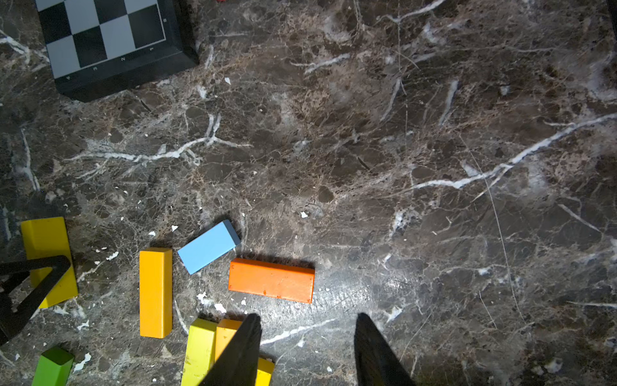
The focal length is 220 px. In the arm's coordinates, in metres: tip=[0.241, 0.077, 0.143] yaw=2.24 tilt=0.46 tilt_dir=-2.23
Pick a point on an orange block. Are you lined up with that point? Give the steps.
Orange block: pixel (275, 280)
Spot straight below the gripper: (321, 246)
Error right in the picture ≈ -0.046 m
Error up in the picture ≈ -0.031 m
Picture right, in the arm's axes = (cos(yaw), sin(yaw)) = (cos(2.24), sin(2.24)) = (-0.620, 0.784)
Picture up, in the arm's axes = (-sin(yaw), cos(yaw)) = (-0.784, -0.620)
Move = error right × picture right + error up × picture up = -0.046 × (-0.620, 0.784) + (-0.031) × (-0.784, -0.620) = (0.053, -0.017) m
Goal = tip + move = (0.241, 0.077) + (0.053, -0.017) = (0.294, 0.060) m
Length of the move = √(0.053² + (-0.017)²) = 0.056 m
Lined up (within 0.02 m)? 0.056 ≥ 0.02, so no
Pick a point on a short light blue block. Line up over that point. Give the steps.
Short light blue block: pixel (219, 240)
Spot straight below the gripper: (321, 246)
Error right in the picture ≈ -0.105 m
Error up in the picture ≈ 0.006 m
Picture right, in the arm's axes = (cos(yaw), sin(yaw)) = (cos(2.24), sin(2.24)) = (-0.620, 0.784)
Picture up, in the arm's axes = (-sin(yaw), cos(yaw)) = (-0.784, -0.620)
Move = error right × picture right + error up × picture up = -0.105 × (-0.620, 0.784) + 0.006 × (-0.784, -0.620) = (0.060, -0.086) m
Goal = tip + move = (0.241, 0.077) + (0.060, -0.086) = (0.301, -0.009) m
Length of the move = √(0.060² + (-0.086)²) = 0.105 m
Already lined up (within 0.02 m)? 0.105 ≥ 0.02, so no
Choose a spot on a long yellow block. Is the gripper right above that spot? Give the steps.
Long yellow block: pixel (155, 258)
Spot straight below the gripper: (321, 246)
Error right in the picture ≈ -0.178 m
Error up in the picture ≈ -0.015 m
Picture right, in the arm's axes = (cos(yaw), sin(yaw)) = (cos(2.24), sin(2.24)) = (-0.620, 0.784)
Picture up, in the arm's axes = (-sin(yaw), cos(yaw)) = (-0.784, -0.620)
Move = error right × picture right + error up × picture up = -0.178 × (-0.620, 0.784) + (-0.015) × (-0.784, -0.620) = (0.122, -0.130) m
Goal = tip + move = (0.241, 0.077) + (0.122, -0.130) = (0.363, -0.053) m
Length of the move = √(0.122² + (-0.130)²) = 0.178 m
Lined up (within 0.02 m)? 0.178 ≥ 0.02, so no
